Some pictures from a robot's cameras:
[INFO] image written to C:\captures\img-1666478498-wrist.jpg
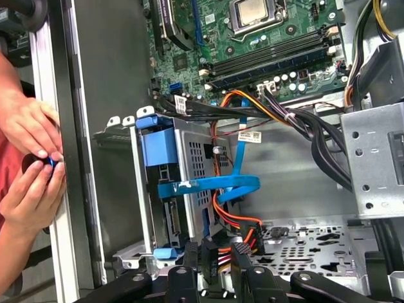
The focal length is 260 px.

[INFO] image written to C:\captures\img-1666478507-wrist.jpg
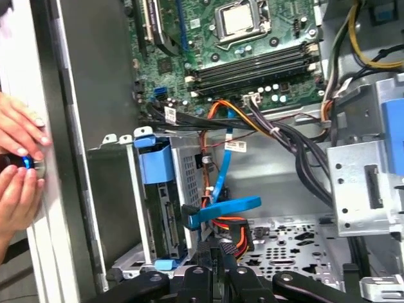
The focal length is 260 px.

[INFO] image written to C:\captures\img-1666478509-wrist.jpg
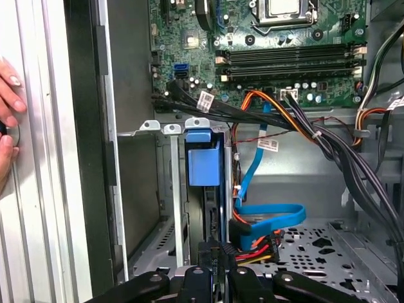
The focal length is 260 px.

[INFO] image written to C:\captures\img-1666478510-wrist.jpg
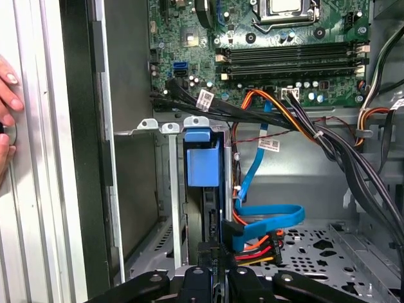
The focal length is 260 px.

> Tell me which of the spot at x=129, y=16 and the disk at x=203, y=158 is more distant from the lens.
the spot at x=129, y=16
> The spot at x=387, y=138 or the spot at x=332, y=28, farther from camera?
the spot at x=332, y=28
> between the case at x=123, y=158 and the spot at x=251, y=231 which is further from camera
the case at x=123, y=158
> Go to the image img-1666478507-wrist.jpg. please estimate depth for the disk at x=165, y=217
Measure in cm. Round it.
22 cm
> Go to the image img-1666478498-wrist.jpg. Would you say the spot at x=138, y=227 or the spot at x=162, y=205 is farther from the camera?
the spot at x=138, y=227
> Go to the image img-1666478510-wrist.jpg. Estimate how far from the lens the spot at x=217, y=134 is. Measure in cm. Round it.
18 cm
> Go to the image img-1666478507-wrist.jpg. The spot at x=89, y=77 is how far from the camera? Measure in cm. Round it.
26 cm
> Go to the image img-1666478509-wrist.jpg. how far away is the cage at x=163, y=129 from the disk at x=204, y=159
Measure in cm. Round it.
4 cm
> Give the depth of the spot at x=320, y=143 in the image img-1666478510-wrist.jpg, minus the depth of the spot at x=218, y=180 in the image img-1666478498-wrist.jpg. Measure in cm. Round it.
7 cm
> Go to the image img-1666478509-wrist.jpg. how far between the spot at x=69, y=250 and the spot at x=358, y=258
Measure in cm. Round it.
39 cm
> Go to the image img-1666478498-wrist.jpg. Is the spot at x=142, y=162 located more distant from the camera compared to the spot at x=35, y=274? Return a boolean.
false
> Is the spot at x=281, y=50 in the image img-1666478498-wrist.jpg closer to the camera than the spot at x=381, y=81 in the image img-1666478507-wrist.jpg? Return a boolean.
false
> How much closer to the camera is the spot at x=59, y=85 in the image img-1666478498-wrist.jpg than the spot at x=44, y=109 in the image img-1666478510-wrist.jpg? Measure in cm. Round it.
14 cm
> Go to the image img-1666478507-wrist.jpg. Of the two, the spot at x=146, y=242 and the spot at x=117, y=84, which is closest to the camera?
the spot at x=146, y=242
